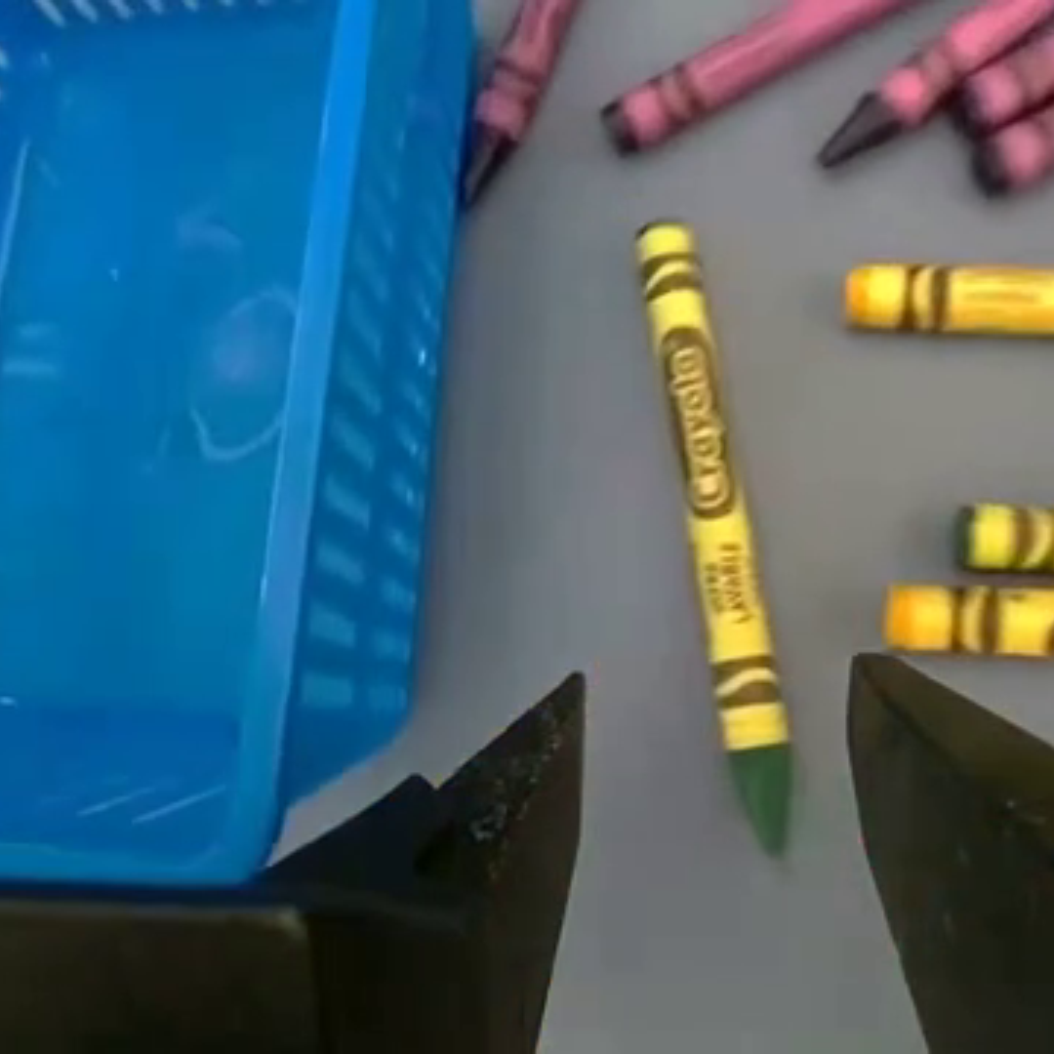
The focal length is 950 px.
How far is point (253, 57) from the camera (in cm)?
16.7
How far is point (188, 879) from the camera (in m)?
0.079
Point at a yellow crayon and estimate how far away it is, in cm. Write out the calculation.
Pixel: (709, 502)
Edges: (658, 225), (779, 854)
Size in pixels = √((779 - 658)² + (854 - 225)²) = 641 px
Physical size ≈ 9.2 cm
Distance from the camera = focal length × physical size / size in pixels = 950 × 9.2 / 641 = 13.6 cm
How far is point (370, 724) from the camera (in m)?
0.116
